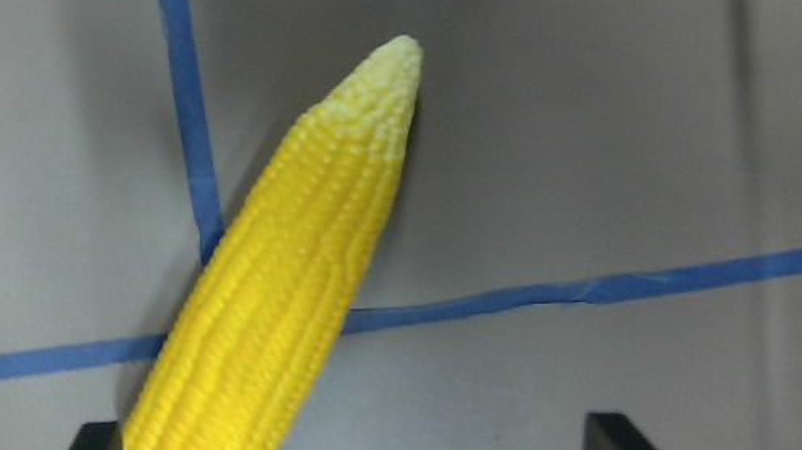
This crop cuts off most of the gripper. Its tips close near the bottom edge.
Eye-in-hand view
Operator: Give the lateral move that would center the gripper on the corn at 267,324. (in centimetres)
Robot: left by 2.0 cm
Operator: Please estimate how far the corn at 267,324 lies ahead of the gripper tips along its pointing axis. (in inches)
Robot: approximately 3.4 in
